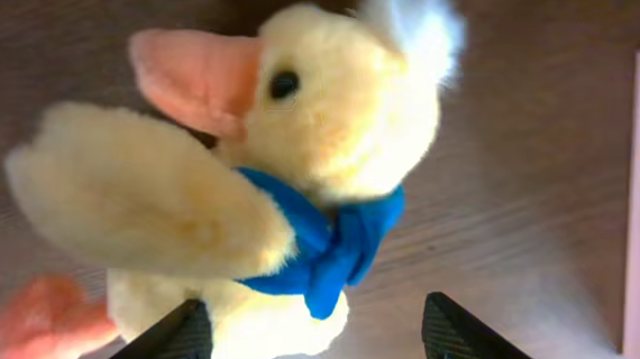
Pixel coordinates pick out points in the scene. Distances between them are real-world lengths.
Kindly provide the distance between pixel column 93, row 97 and pixel column 548, row 79. Roughly is fine. Write numbers in words.
=> one hundred fifty millimetres
What depth does the camera see pixel column 625, row 6 at? Roughly is fine. Write numbers in words.
=> one hundred six millimetres
Pixel column 1, row 273 closer than pixel column 93, row 97? Answer yes or no.
=> no
Determine whether pixel column 545, row 211 is positioned at a distance of less than 100 millimetres from the camera. Answer yes or no.
=> no
How far does the camera sit from pixel column 536, row 268? Roughly is fine. Write numbers in words.
=> one hundred sixty-five millimetres
Is it pixel column 625, row 338 or pixel column 548, row 79 that's closer to the camera?
=> pixel column 548, row 79
